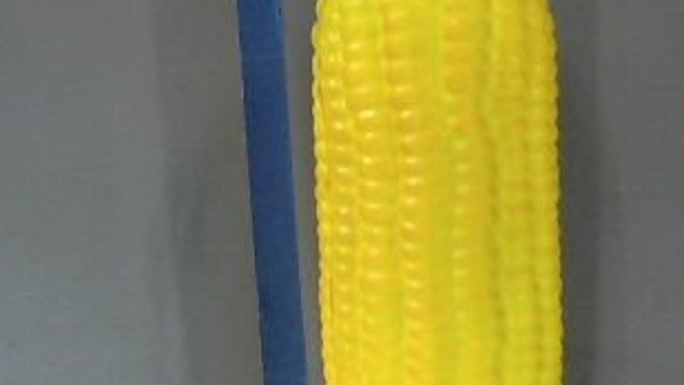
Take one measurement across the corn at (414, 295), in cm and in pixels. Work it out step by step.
Physical span ≈ 4.7 cm
Edge pixels: (320, 297), (561, 292)
Span in the image = √((561 - 320)² + (297 - 292)²) = 241 px
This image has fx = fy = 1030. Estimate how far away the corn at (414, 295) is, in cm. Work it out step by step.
Distance = focal length × physical span / span in the image = 1030 × 4.7 / 241 = 20.1 cm
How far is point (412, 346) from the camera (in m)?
0.192
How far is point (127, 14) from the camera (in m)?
0.234
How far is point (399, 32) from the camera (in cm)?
18.7
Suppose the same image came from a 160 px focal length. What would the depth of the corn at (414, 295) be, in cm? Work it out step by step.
Distance = focal length × physical span / span in the image = 160 × 4.7 / 241 = 3.1 cm
